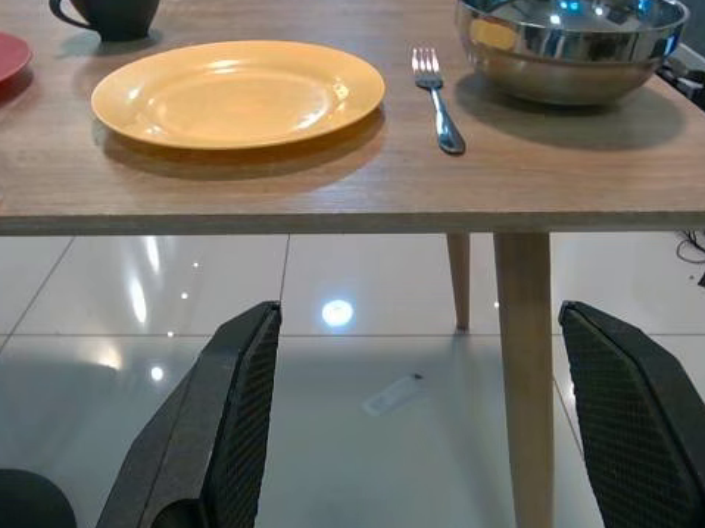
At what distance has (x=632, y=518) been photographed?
74 millimetres

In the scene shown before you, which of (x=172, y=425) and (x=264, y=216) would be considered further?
(x=264, y=216)

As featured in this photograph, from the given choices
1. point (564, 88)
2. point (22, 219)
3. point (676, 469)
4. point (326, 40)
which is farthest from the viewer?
point (326, 40)

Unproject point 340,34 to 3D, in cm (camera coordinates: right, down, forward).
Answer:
(-1.1, -22.3, 57.1)

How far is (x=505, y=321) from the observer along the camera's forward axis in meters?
0.514

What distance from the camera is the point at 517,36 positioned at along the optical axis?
394 mm

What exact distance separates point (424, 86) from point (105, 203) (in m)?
0.253

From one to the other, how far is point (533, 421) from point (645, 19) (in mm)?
358

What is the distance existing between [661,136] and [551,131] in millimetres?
74

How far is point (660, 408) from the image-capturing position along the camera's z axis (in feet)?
0.239

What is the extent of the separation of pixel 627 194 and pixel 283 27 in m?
0.403

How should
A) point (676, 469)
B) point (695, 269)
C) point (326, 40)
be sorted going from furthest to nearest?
point (695, 269) > point (326, 40) > point (676, 469)

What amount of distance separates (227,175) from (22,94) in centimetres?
22.0

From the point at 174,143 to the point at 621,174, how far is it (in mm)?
270

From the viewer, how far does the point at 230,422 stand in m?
0.070

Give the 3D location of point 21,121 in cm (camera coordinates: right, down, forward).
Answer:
(-23.4, -10.1, 41.8)

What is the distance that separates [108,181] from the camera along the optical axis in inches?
13.78

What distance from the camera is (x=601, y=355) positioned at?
0.280ft

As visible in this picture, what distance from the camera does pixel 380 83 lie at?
428mm

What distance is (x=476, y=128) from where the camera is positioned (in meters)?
0.402

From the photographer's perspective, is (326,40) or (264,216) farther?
(326,40)

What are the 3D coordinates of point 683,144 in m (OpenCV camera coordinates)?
(0.219, -0.079, 0.388)

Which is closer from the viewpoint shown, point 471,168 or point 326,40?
point 471,168
